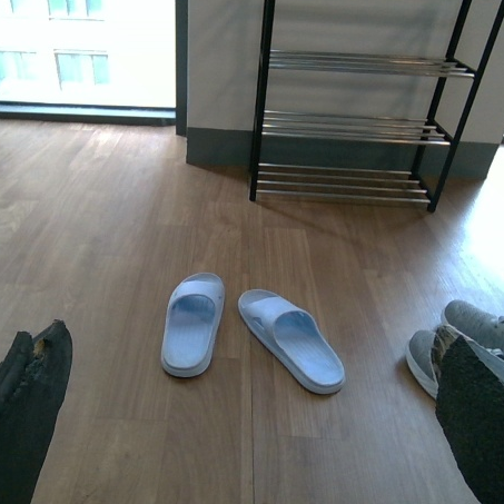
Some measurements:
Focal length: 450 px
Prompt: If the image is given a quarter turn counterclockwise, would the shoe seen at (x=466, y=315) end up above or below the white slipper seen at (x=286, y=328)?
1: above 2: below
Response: 1

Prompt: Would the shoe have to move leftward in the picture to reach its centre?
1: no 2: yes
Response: 2

